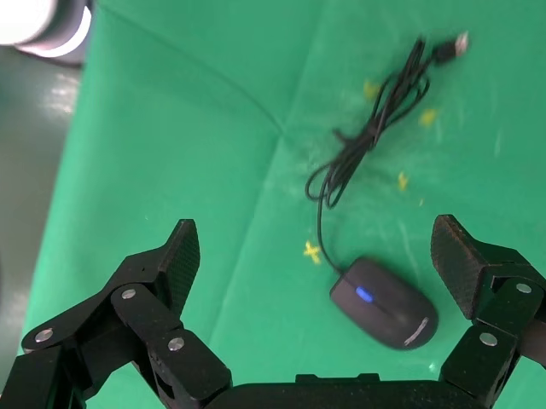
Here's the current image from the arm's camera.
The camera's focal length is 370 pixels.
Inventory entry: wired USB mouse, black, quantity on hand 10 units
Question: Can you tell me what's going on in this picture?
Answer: A dark wired computer mouse lies on a creased green covering with its cable bundled up above it. Two black gripper fingers reach in from the bottom corners, and a few yellow marks are scattered on the covering.

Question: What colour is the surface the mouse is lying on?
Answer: Green

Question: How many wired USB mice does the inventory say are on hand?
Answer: The inventory lists 10 units on hand.

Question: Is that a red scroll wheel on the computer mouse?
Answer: No, it's blue.

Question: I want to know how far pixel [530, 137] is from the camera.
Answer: Looks like 30.4 centimeters.

